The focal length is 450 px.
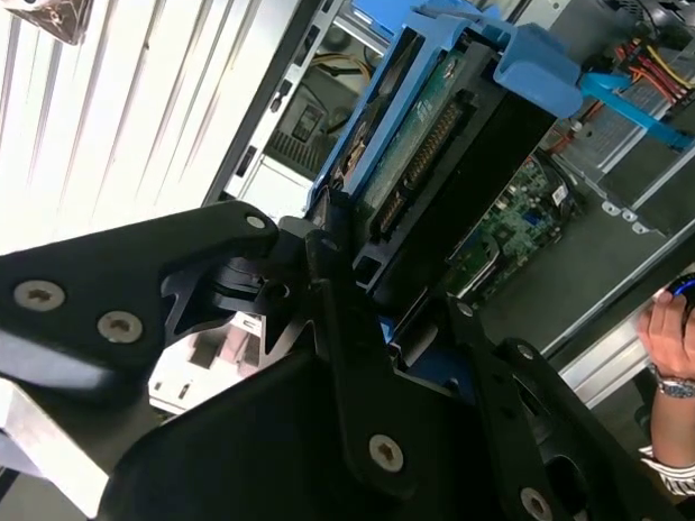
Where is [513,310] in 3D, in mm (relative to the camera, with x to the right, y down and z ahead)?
(192, 58, 516)

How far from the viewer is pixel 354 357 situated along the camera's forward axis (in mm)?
79

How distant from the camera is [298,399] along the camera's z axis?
0.07 m

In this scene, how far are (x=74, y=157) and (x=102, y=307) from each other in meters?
0.53

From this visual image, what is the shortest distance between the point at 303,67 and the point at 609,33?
1.036ft

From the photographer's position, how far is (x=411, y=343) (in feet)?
0.42

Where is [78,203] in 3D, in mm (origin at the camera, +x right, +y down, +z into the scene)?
(-329, -69, 537)

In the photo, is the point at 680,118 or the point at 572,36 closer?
the point at 680,118

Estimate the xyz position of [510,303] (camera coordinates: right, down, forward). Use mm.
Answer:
(193, 51, 529)

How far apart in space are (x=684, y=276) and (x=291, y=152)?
51.3 cm

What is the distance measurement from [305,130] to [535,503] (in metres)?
0.40

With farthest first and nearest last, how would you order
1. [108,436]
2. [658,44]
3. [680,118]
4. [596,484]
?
1. [658,44]
2. [680,118]
3. [596,484]
4. [108,436]

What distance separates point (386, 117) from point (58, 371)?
11.9 centimetres

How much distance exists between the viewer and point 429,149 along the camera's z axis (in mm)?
115

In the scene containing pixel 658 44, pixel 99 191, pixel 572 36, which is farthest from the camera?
pixel 99 191

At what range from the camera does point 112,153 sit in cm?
50.3

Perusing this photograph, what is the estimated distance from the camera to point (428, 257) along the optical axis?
0.13 meters

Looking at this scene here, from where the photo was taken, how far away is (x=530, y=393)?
0.11 m

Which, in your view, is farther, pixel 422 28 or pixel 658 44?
pixel 658 44

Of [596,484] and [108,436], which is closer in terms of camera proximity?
[108,436]

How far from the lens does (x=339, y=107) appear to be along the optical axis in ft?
1.51

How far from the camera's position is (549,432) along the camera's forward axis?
0.326 feet

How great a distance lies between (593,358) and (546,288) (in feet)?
0.82
